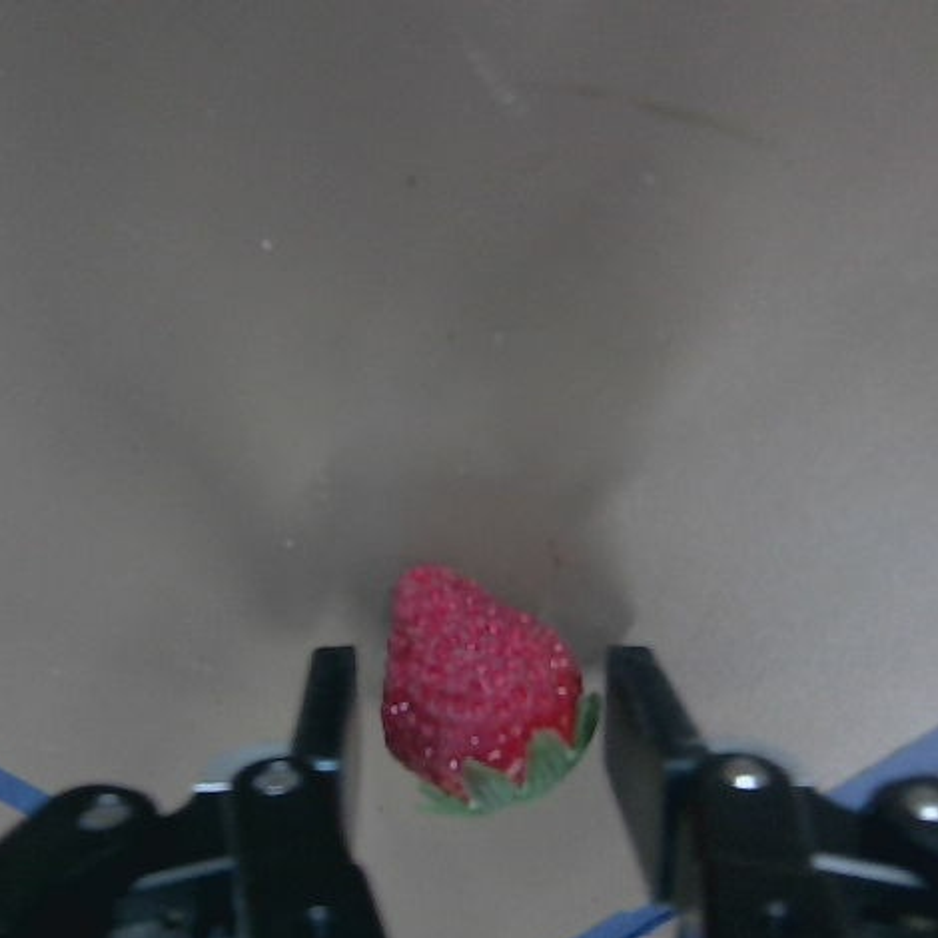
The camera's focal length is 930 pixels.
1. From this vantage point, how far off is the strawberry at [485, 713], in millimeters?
129
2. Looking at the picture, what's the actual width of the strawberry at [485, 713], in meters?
0.037
